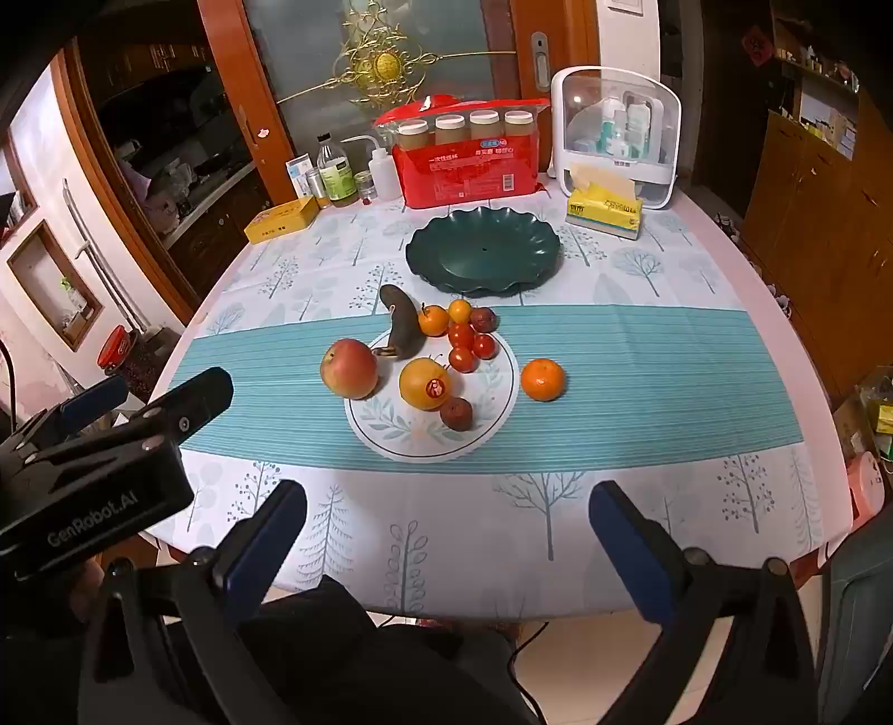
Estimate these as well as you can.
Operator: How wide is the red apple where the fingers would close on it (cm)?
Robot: 6.6
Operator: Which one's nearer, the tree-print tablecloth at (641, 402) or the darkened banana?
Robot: tree-print tablecloth
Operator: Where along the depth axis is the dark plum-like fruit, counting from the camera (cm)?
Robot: 33.7
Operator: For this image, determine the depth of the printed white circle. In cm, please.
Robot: 36.1
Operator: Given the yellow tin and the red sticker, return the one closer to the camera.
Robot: red sticker
